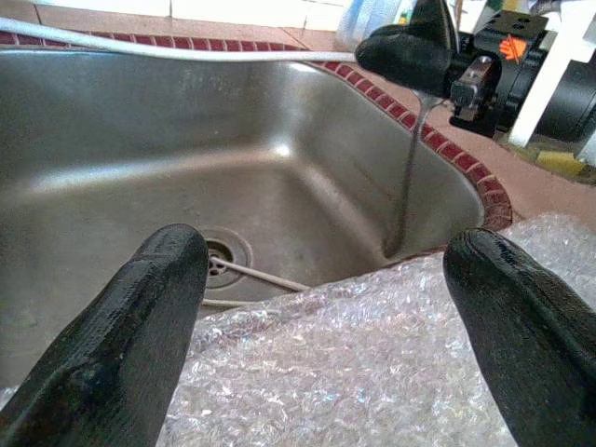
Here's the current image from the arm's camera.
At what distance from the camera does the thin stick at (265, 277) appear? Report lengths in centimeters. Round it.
38
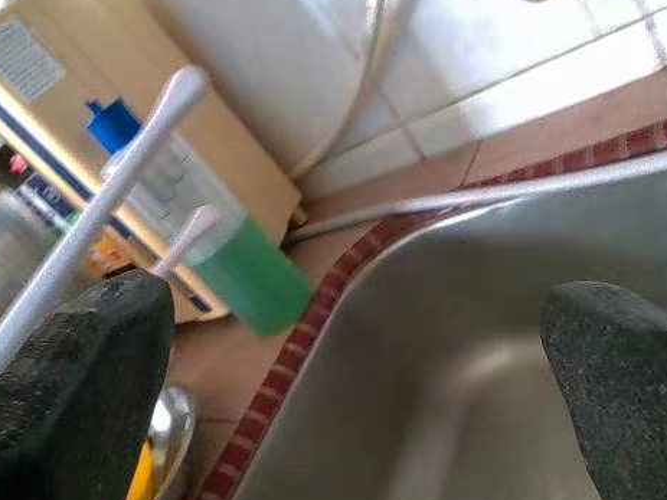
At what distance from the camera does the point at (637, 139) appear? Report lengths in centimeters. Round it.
34
